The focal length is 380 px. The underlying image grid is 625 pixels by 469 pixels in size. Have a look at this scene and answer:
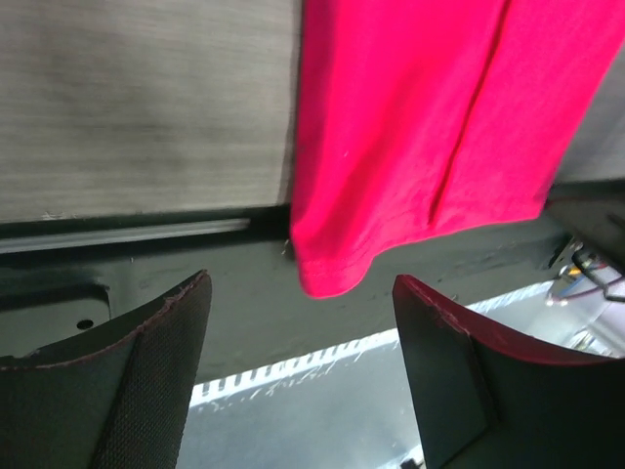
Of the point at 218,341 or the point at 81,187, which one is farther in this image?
the point at 218,341

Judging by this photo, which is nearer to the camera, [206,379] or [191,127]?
[191,127]

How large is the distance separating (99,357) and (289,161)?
0.119m

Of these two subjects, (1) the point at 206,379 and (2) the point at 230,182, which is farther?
(1) the point at 206,379

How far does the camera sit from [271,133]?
0.159 meters

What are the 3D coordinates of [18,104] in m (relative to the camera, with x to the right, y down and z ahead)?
(-0.088, -0.039, 0.113)

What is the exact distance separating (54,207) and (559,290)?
542 millimetres

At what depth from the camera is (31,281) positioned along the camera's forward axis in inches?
5.80

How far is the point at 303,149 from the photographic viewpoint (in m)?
0.167

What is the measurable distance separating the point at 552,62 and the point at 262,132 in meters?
0.176

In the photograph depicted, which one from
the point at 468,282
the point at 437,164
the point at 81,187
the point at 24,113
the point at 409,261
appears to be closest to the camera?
the point at 24,113

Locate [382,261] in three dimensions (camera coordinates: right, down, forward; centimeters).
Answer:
(4.5, 1.6, 25.1)

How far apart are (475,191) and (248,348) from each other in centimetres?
17.6

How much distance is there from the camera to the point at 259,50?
0.449 feet

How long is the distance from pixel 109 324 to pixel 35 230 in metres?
0.071

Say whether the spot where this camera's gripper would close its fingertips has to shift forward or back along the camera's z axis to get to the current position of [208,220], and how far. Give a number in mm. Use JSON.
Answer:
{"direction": "forward", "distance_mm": 23}

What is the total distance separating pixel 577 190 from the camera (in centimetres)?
29.1

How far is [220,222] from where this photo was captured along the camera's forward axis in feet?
0.579

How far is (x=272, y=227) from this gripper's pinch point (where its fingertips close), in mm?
51

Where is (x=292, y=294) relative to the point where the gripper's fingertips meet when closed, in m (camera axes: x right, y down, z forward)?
(-0.009, 0.016, 0.078)

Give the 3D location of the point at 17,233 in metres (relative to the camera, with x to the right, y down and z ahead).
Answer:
(-0.106, -0.001, 0.135)

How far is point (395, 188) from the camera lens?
0.652ft

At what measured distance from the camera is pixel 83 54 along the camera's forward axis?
4.46 inches

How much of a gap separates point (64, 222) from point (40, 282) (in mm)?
29

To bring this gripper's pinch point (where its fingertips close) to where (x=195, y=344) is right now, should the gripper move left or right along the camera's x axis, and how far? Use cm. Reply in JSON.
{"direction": "left", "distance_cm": 3.6}

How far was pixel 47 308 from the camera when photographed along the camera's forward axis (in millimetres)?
155

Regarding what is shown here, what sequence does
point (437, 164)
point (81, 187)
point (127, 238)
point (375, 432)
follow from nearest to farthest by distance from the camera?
point (81, 187) < point (127, 238) < point (437, 164) < point (375, 432)
